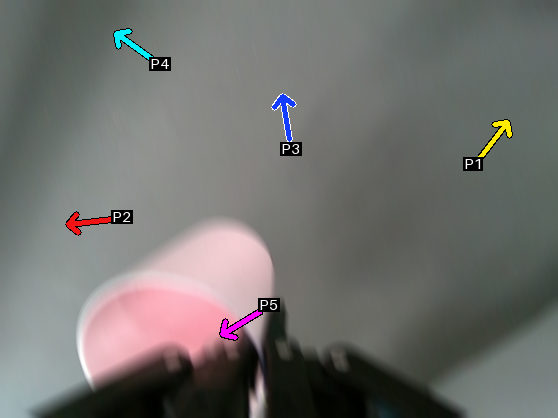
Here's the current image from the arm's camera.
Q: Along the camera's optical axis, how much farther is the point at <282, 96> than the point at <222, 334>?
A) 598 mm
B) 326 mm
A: B
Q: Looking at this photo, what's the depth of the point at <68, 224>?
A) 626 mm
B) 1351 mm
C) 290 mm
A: A
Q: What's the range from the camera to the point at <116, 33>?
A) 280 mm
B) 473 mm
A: B
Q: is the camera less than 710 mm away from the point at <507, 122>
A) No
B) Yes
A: B
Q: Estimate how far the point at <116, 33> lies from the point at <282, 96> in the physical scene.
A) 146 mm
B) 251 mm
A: B
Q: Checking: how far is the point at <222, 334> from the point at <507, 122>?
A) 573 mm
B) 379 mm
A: A
